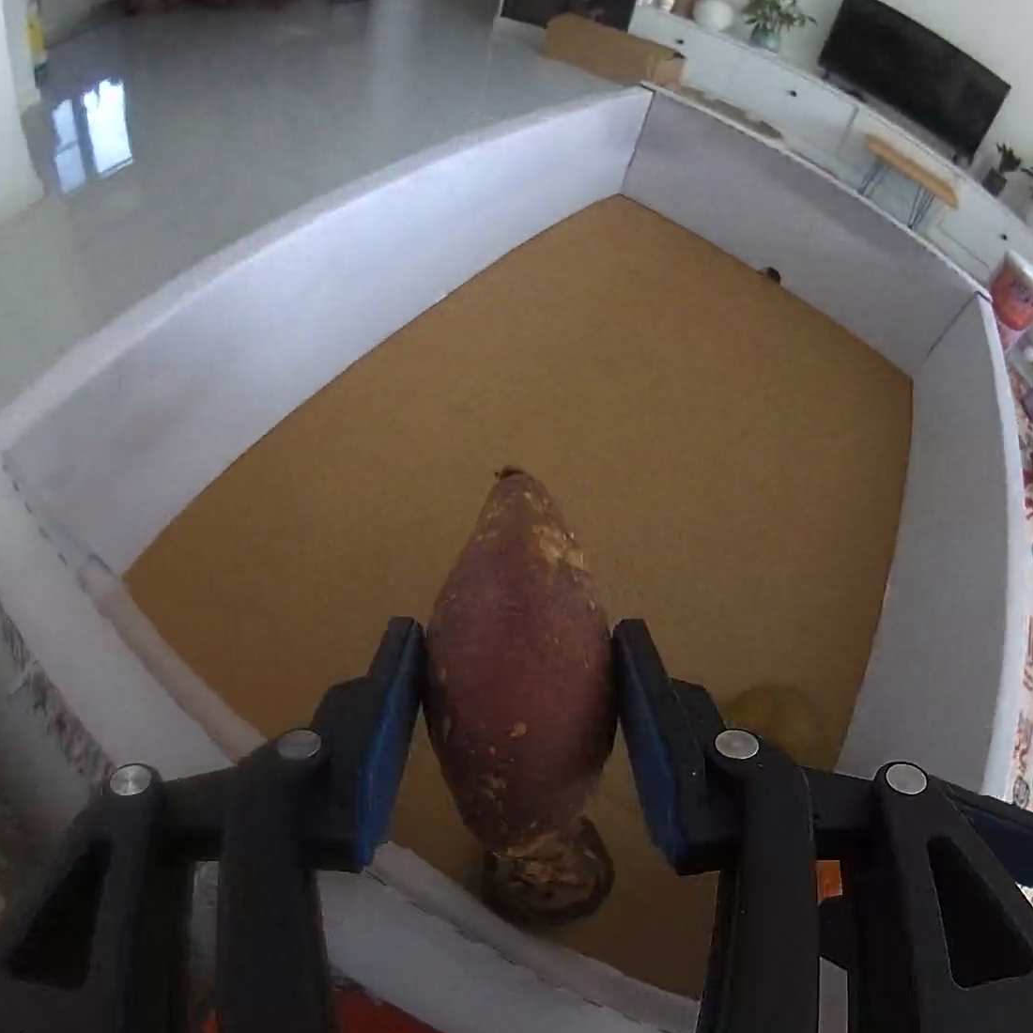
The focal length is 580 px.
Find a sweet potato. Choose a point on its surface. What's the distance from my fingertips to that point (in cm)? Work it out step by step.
Where the fingertips would meet: pixel (514, 637), depth ≈ 13.1 cm
Sweet potato: pixel (517, 653), depth ≈ 9.2 cm
Ahead = object depth - fingertip depth = 9.2 - 13.1 = -3.9 cm
Right of the fingertips ≈ 0.1 cm
Down from the fingertips ≈ -0.7 cm
Distance = √(ahead² + right² + down²) = √((-3.9)² + 0.1² + (-0.7)²) = 4.0 cm
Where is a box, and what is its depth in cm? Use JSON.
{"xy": [949, 465], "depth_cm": 24.8}
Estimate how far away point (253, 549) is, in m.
0.211
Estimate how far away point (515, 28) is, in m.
2.449
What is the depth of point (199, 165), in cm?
127.6
